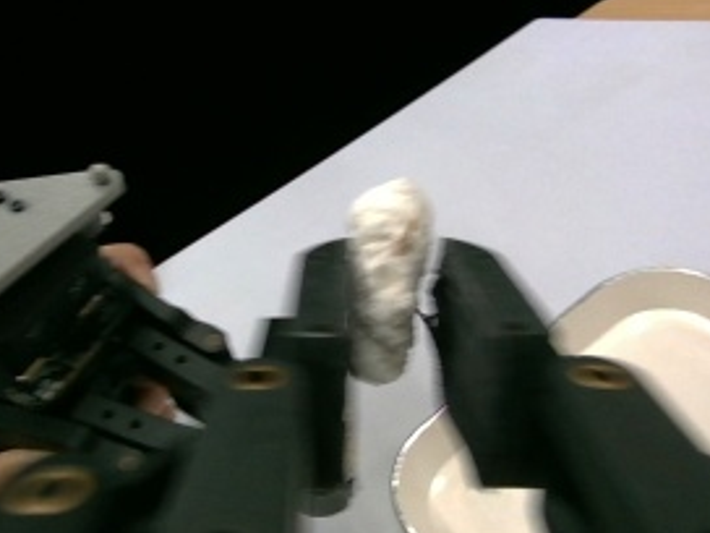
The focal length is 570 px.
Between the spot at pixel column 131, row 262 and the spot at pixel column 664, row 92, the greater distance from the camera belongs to the spot at pixel column 664, row 92.
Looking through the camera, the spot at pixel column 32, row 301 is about 15.9 centimetres away.
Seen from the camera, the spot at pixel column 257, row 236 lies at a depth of 46.9 centimetres.
